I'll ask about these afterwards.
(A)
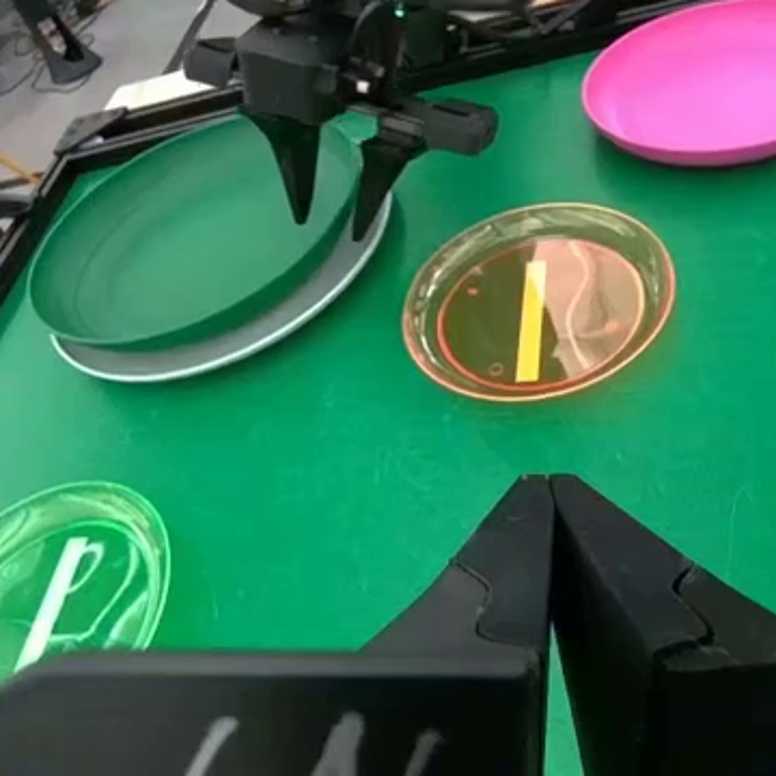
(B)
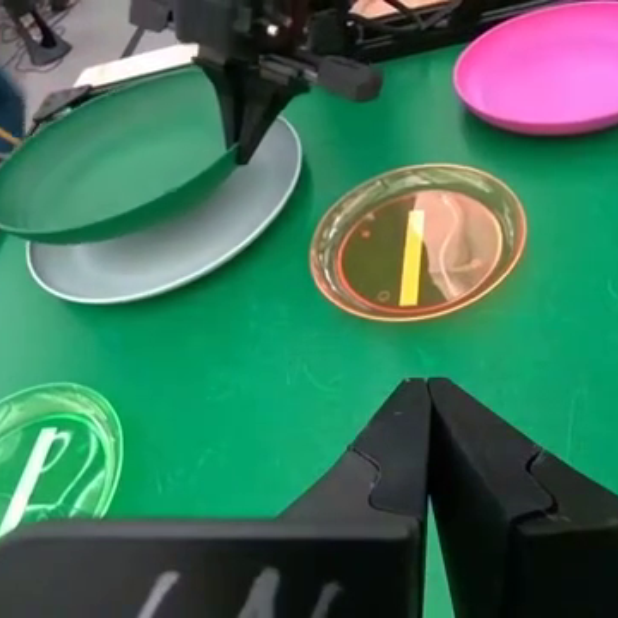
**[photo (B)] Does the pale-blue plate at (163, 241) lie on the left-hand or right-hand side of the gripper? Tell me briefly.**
Looks like left.

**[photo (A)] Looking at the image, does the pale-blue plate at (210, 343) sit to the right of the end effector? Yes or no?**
No

